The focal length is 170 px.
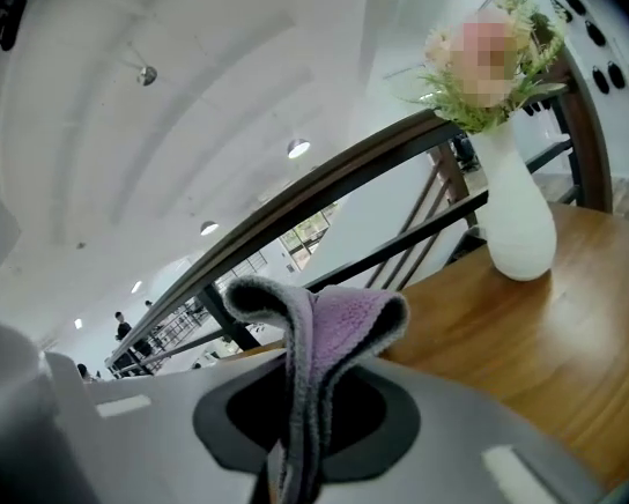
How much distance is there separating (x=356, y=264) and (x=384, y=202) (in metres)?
1.556

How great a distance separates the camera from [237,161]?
14.872 ft

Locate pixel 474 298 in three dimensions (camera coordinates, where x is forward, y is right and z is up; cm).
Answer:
(20.4, 24.2, -6.6)

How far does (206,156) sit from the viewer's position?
151.02 inches

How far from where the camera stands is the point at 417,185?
162.5cm

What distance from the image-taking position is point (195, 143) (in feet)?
10.895

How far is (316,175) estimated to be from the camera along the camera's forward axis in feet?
1.257

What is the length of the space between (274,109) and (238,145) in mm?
1296

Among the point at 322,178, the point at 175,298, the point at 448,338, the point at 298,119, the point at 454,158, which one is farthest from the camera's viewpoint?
the point at 298,119

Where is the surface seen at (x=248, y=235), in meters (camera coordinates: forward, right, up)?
(0.435, -0.171, 0.045)

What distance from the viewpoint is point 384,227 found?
5.792 feet

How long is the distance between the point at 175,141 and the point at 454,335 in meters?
4.925

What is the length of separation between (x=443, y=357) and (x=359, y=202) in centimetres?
183.7

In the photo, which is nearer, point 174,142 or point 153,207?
point 174,142

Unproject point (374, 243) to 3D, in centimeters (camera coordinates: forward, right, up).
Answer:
(181.0, 63.2, 9.7)

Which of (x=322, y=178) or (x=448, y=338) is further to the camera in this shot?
(x=322, y=178)

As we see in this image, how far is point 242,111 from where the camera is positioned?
10.419 ft

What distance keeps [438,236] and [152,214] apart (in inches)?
278.37

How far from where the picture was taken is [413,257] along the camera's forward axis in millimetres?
1673

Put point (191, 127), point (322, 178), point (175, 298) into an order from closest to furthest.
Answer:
point (322, 178) → point (175, 298) → point (191, 127)

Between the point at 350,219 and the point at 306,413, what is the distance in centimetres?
191.0

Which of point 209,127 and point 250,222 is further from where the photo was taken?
point 209,127

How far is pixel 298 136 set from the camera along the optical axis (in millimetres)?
4627
